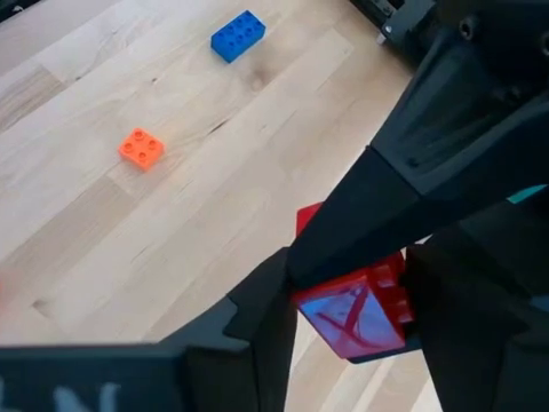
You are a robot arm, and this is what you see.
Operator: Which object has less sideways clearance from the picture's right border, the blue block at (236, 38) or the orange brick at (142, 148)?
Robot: the blue block
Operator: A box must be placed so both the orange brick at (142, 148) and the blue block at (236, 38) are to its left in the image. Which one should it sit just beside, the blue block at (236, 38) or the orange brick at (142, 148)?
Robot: the blue block
